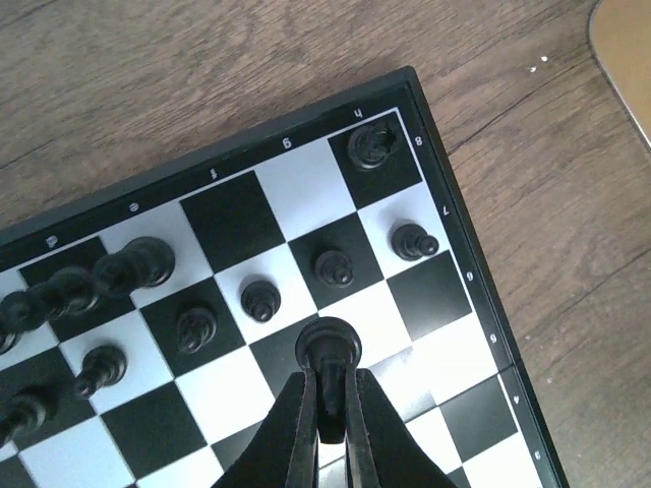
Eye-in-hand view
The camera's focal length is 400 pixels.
Q1. If I'm looking through this camera, how far away is the black pawn seen at (260, 297)? Answer in centimetres. Round it.
A1. 16

